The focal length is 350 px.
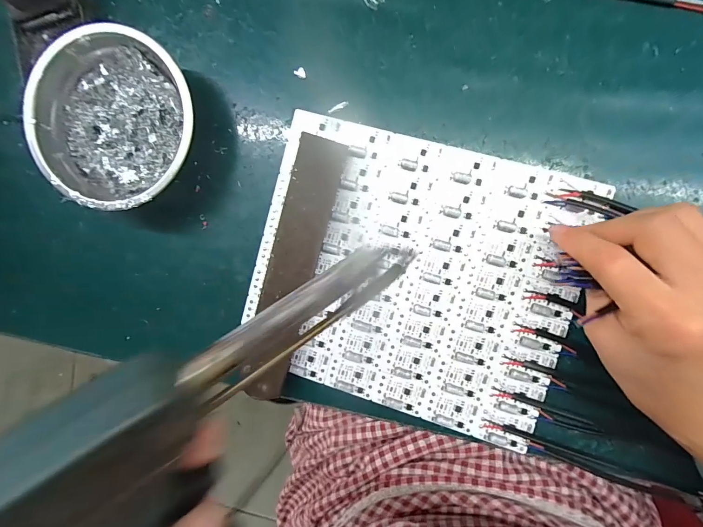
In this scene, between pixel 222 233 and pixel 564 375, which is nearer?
pixel 564 375

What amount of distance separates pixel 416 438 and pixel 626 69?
13.05 inches

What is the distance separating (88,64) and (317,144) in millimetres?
188

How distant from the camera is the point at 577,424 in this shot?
24.9 cm

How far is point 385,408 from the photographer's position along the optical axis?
0.276m

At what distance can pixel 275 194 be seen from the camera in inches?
10.81

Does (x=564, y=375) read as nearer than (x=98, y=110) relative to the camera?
Yes

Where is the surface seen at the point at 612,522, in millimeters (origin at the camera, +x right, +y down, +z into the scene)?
(220, 218, 292)

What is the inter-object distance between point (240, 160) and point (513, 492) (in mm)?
355

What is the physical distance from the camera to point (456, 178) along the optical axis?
254 mm

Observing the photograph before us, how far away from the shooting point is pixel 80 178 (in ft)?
0.889

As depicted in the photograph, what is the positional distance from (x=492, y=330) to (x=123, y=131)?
1.091 feet

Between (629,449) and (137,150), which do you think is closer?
(629,449)

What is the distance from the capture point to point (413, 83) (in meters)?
0.259

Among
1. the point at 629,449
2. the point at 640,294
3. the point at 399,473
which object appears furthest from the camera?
the point at 399,473

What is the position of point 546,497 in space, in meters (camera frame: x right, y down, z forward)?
(0.161, 0.194, 0.287)

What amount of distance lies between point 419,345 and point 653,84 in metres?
0.242

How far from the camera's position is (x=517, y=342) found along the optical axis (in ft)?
0.835

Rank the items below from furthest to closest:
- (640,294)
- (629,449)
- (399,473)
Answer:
(399,473) > (629,449) > (640,294)

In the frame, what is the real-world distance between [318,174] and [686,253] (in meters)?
0.215

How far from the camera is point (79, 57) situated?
0.257 metres

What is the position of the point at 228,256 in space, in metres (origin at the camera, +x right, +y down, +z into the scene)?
(-0.102, -0.006, 0.287)

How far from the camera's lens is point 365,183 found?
0.264 m
